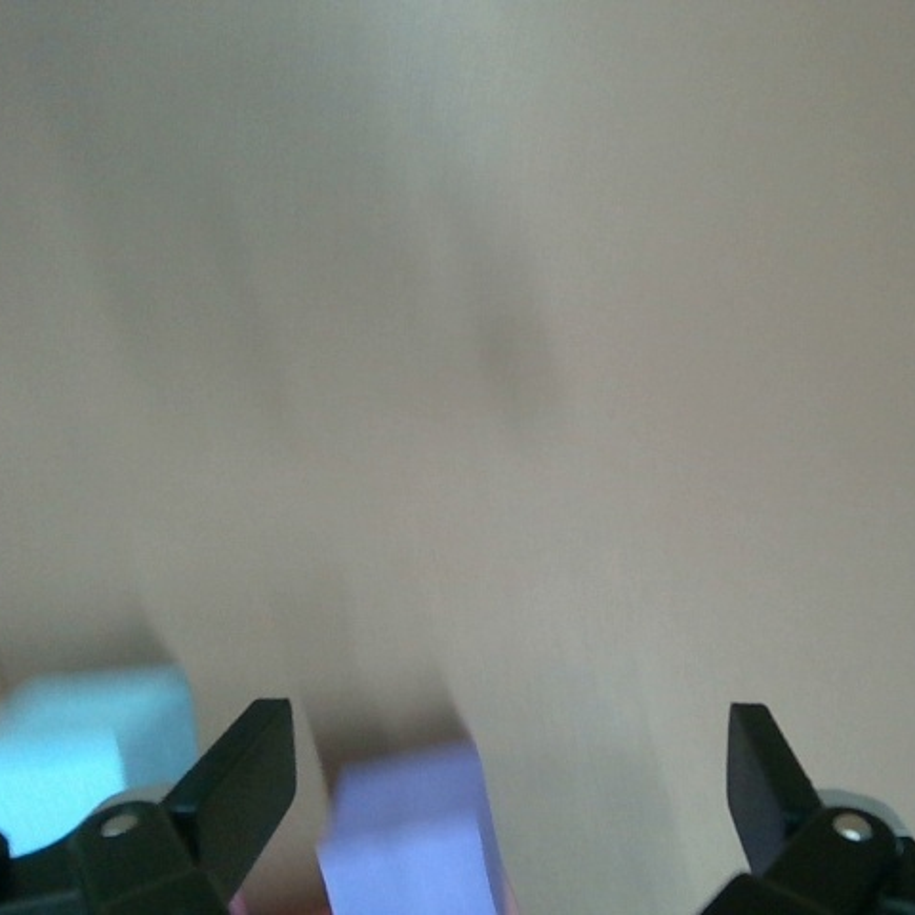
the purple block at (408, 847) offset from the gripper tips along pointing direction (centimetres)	8.7
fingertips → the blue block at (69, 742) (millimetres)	189
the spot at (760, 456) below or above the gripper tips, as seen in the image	above
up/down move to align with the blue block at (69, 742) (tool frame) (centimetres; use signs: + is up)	-4.3
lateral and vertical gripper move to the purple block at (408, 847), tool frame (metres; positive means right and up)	-0.042, -0.080
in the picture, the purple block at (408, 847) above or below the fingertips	below
